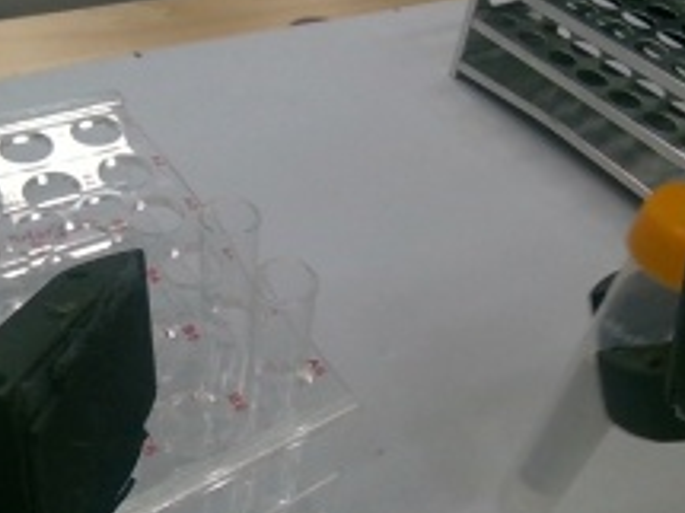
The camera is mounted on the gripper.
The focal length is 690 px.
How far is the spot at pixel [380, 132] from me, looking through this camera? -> 39.6 cm
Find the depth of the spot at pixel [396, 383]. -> 27.2 cm
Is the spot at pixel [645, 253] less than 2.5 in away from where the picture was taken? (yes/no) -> No
